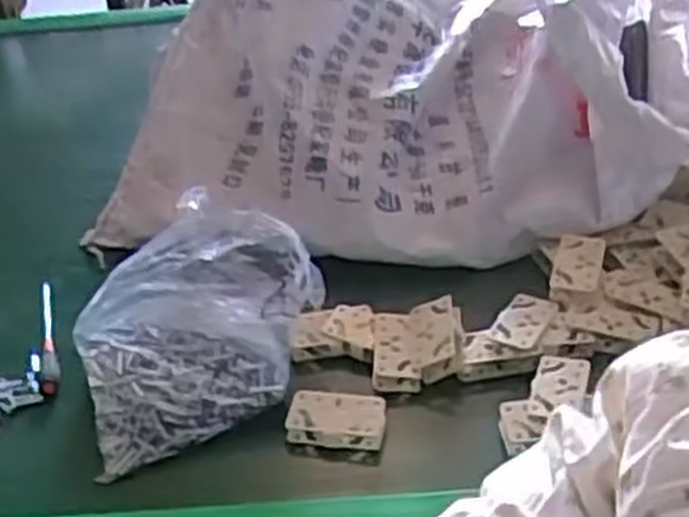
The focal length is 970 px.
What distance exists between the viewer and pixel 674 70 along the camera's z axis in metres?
1.054

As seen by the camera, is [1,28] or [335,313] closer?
[335,313]

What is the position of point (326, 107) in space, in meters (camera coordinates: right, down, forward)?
(-0.019, -0.161, 1.029)

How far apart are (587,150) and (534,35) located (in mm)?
140

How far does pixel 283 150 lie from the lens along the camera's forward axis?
1.002 m

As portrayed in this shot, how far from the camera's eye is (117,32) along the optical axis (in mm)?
1661

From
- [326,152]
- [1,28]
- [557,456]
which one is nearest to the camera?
[557,456]

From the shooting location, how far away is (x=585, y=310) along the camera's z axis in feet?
2.892

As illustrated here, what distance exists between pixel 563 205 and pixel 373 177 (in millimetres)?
200

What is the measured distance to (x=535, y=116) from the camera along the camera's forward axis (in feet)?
3.362

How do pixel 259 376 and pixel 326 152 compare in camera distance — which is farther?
pixel 326 152

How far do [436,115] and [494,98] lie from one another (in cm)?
7.8

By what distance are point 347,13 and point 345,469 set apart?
1.762ft

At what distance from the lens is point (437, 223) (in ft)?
3.200

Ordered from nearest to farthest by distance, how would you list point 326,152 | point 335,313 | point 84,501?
point 84,501 → point 335,313 → point 326,152

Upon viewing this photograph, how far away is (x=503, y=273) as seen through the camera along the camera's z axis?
39.61 inches

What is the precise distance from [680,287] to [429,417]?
0.262 meters

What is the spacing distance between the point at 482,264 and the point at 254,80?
0.328 m

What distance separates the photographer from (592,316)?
877 mm

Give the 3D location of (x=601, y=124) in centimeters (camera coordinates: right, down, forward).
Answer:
(24.7, -12.9, 92.9)

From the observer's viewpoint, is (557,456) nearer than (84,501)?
Yes

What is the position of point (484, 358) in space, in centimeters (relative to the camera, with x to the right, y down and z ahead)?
(12.3, 8.8, 85.0)

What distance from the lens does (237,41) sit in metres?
1.135
